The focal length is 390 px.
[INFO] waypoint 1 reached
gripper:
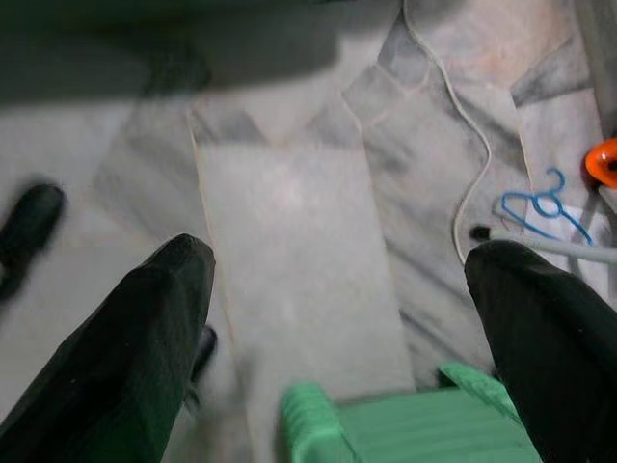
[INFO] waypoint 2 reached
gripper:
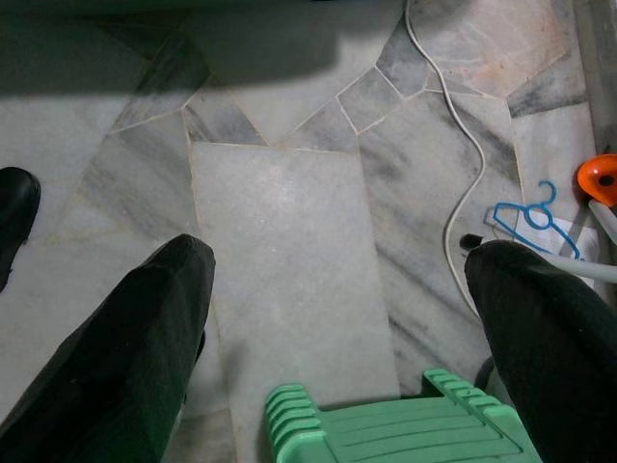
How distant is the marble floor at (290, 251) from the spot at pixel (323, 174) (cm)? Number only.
14.6
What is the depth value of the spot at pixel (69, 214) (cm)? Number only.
59.8
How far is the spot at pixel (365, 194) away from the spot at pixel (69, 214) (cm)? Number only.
47.8
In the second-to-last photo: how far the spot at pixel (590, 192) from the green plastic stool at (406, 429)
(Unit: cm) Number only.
61.7
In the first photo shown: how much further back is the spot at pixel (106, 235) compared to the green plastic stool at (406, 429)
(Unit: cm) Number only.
13.1
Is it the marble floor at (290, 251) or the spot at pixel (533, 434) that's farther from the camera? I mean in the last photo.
marble floor at (290, 251)
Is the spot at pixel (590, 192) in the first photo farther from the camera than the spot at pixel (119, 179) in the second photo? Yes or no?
yes
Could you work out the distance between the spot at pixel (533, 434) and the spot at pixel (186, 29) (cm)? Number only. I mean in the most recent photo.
72.1
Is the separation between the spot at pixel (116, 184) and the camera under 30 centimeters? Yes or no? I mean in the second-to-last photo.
no
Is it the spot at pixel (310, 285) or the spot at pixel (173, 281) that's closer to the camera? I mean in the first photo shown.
spot at pixel (173, 281)
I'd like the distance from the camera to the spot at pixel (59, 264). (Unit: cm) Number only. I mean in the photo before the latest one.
59.7
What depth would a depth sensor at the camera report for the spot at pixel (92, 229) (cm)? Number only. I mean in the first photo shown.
61.0
